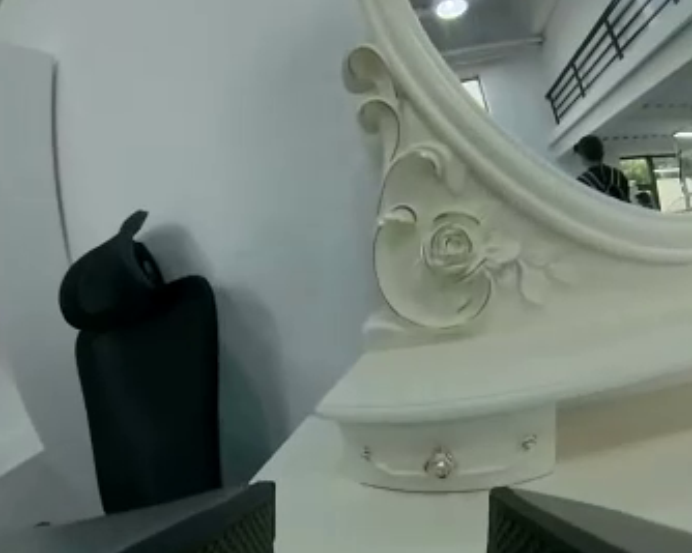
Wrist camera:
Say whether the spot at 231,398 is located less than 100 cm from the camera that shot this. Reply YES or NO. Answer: YES
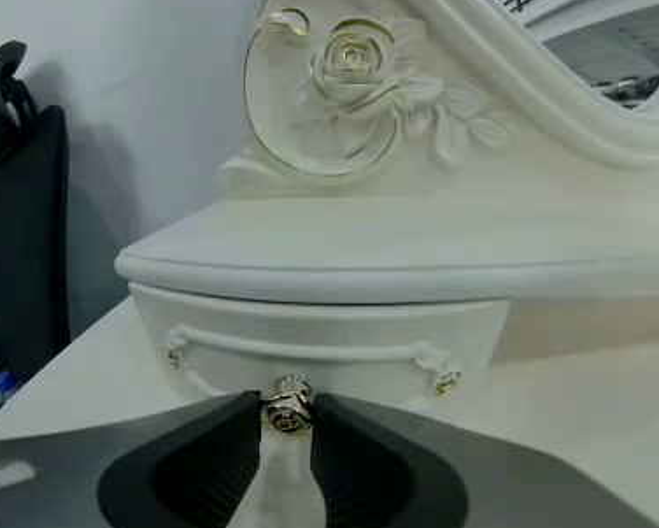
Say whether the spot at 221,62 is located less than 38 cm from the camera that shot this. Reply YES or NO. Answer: YES
